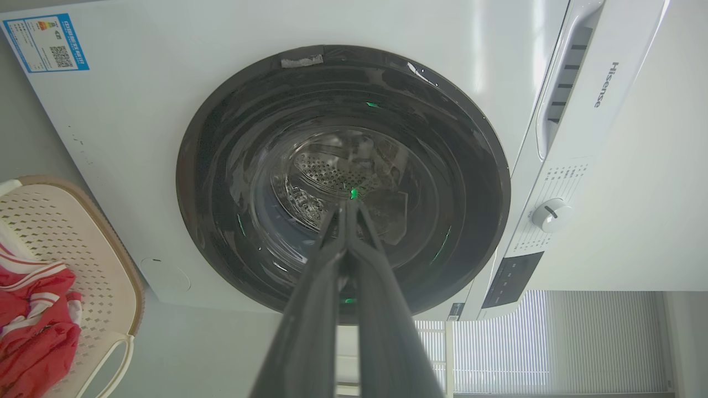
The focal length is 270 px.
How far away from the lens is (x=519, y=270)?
21.72 inches

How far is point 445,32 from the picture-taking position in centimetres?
30.5

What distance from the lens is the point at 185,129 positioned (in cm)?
39.2

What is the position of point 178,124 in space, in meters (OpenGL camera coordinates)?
(-0.254, 0.097, -0.390)

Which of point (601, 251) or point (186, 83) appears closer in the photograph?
point (186, 83)

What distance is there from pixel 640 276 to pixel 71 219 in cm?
109.1

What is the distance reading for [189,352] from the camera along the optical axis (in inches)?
29.70

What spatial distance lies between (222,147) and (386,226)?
0.299 metres

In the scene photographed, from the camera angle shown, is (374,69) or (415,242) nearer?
(374,69)

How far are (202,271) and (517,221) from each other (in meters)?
0.611

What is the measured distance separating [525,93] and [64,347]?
0.740 meters

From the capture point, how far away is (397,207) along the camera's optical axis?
1.550 ft

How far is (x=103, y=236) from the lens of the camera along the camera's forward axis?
0.373 m

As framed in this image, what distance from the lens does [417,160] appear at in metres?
0.393

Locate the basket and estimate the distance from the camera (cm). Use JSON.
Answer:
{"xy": [100, 244], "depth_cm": 38.1}

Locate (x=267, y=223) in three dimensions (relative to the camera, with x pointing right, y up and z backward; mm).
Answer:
(-150, -58, -480)

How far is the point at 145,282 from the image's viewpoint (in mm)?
602
